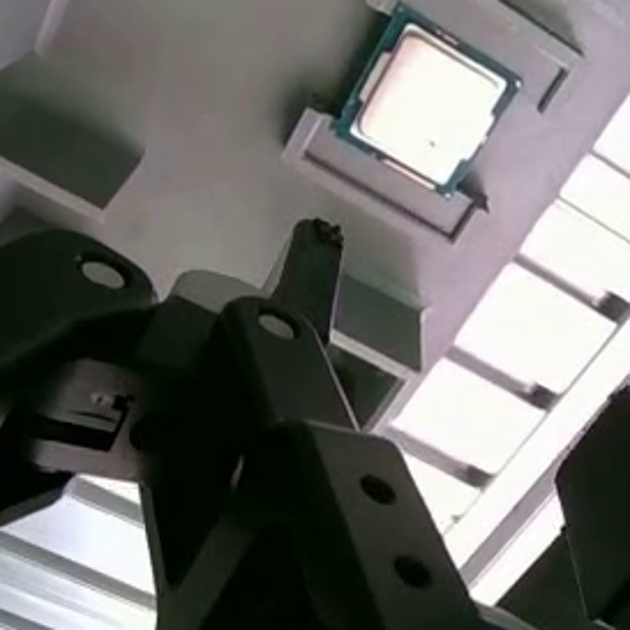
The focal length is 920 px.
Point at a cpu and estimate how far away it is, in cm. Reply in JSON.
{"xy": [418, 105], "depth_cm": 23.8}
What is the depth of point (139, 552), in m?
0.351
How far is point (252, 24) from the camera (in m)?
0.240
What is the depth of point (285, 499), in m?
0.089
